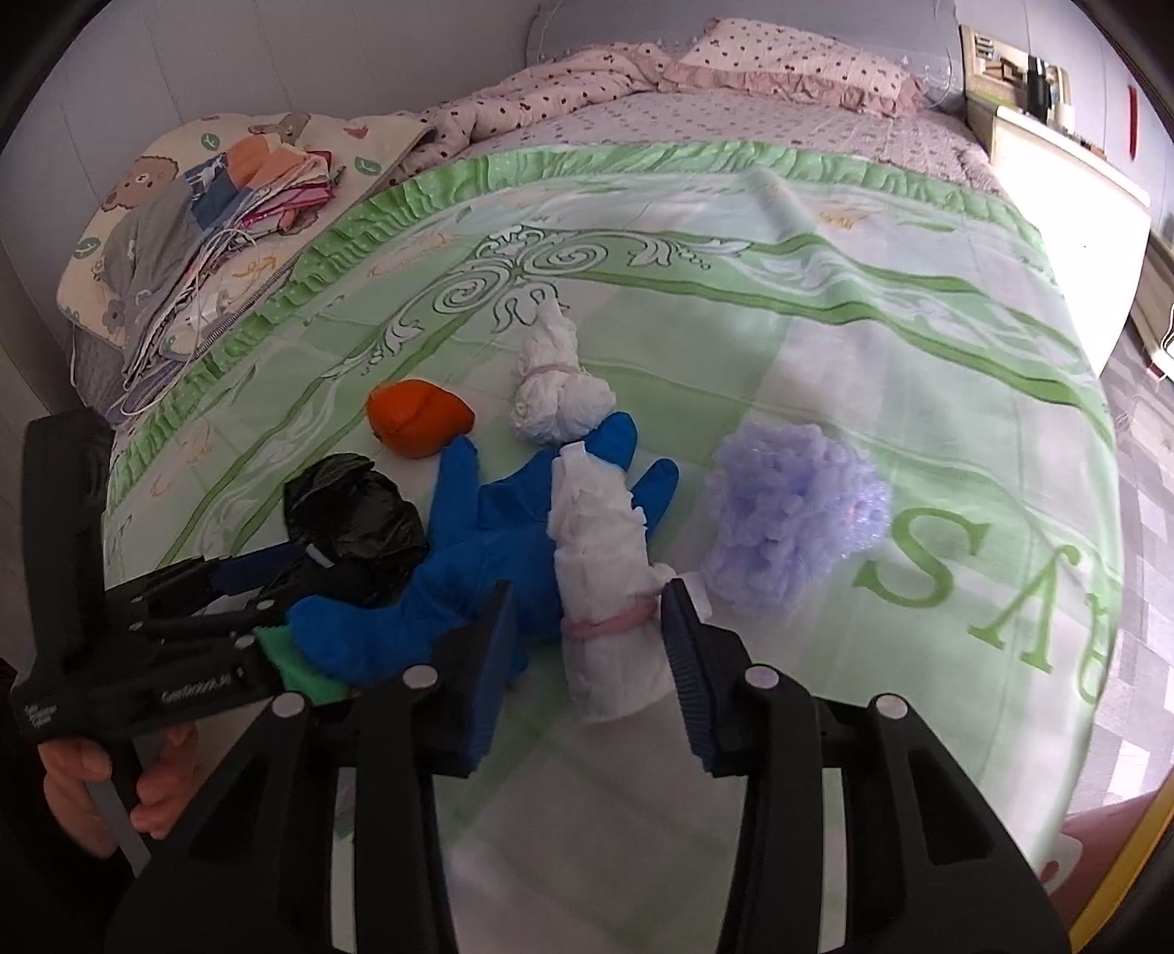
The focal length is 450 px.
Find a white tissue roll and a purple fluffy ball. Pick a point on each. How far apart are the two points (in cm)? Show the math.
White tissue roll: pixel (599, 558), depth ~ 11.8 cm
Purple fluffy ball: pixel (793, 514), depth ~ 10.9 cm
Offset in the image plane ~ 5.2 cm
Depth offset = 11.8 - 10.9 = 0.9 cm
Distance = sqrt(offset in the image plane**2 + depth offset**2) = sqrt(5.2**2 + 0.9**2) = 5.3 cm
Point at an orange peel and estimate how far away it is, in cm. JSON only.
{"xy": [419, 419], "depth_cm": 21.7}
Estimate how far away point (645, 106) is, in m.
0.88
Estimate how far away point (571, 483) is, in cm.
12.9
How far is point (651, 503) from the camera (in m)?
0.18
